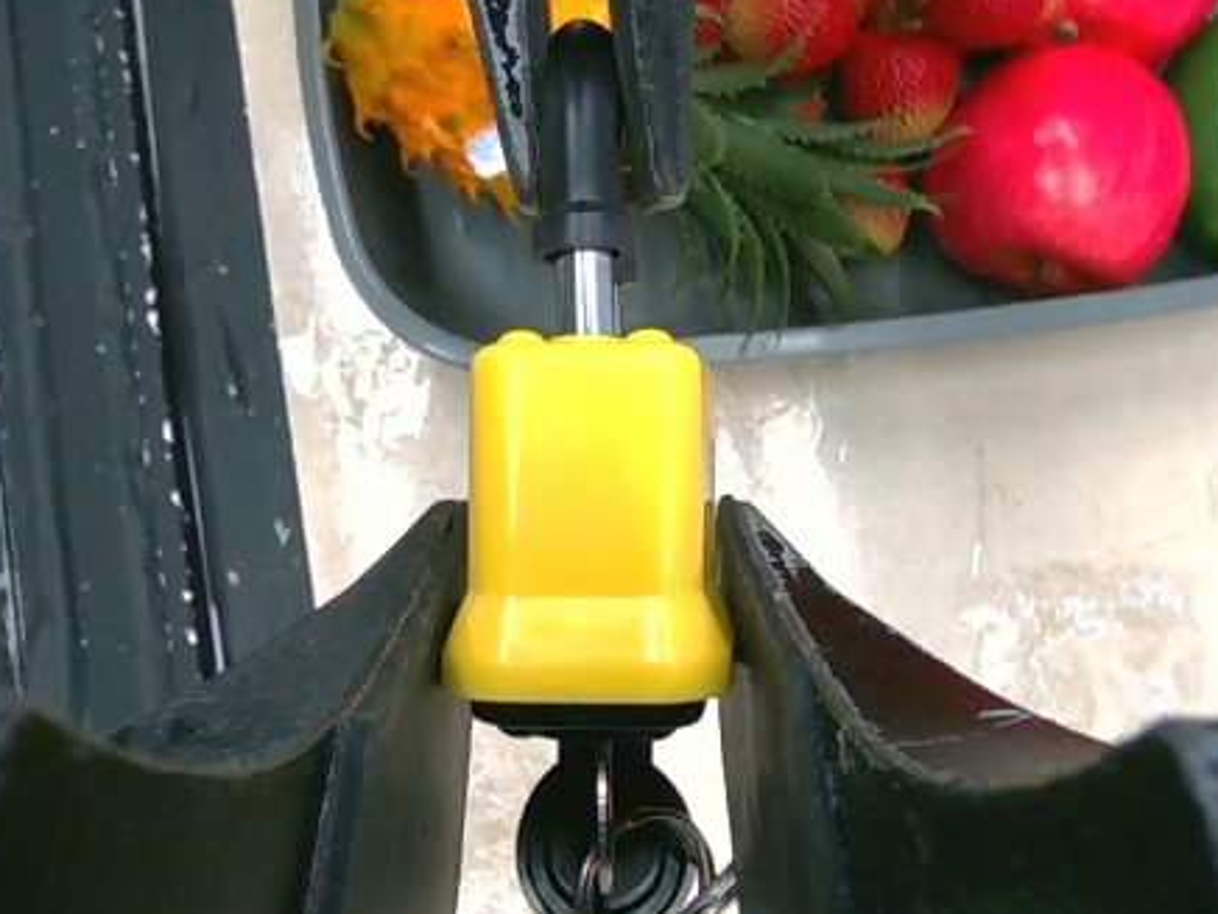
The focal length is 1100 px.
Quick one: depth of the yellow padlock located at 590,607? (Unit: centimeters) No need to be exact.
Around 10 cm.
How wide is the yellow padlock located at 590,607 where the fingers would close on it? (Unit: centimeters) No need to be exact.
Looks like 2 cm.
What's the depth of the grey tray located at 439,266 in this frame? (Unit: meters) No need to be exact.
It's roughly 0.39 m from the lens.
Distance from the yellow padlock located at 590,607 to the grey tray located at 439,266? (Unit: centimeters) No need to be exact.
That's roughly 30 cm.
